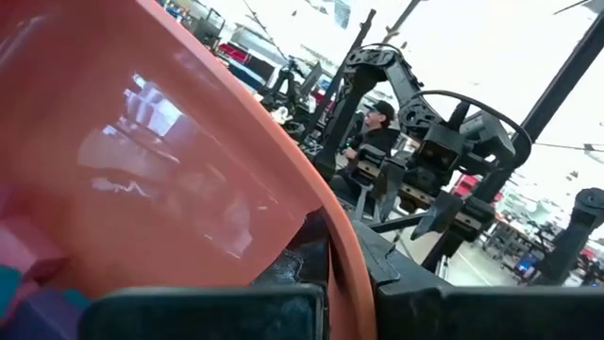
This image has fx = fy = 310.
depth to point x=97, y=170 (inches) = 6
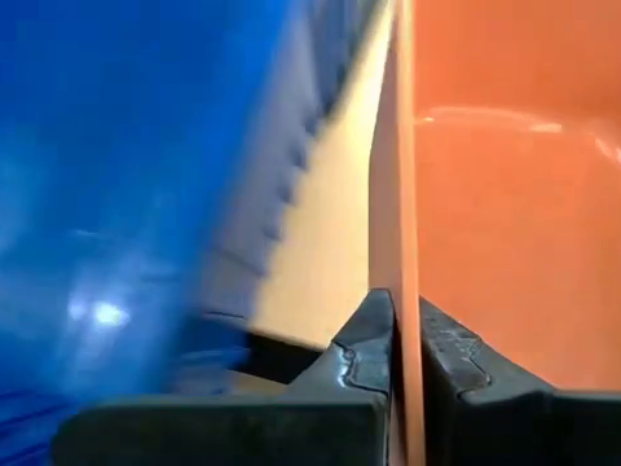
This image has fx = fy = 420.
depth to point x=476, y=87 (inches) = 8
